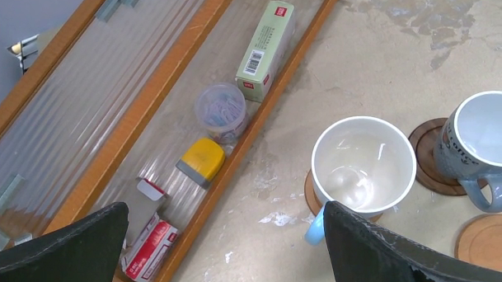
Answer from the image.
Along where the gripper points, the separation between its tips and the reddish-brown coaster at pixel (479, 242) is 6.5 centimetres.
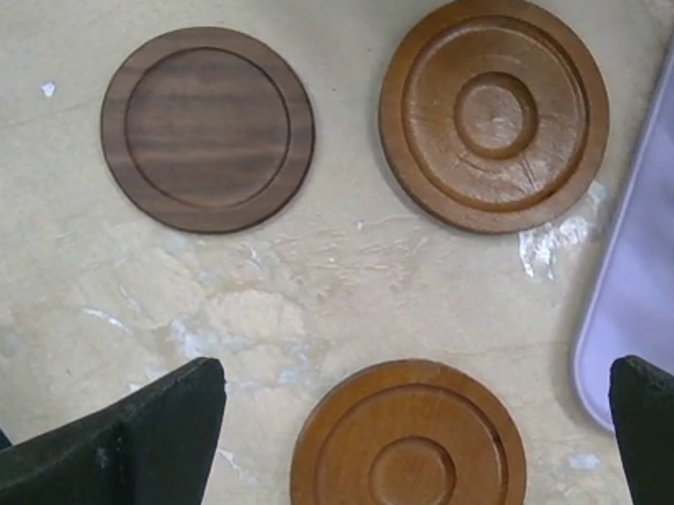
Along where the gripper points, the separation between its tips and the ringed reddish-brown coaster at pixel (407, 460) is 4.9 centimetres.
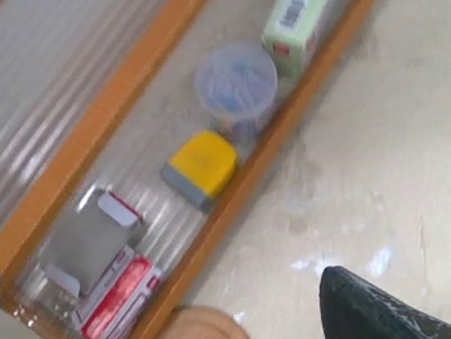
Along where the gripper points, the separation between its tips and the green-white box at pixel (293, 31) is 26.0 centimetres.
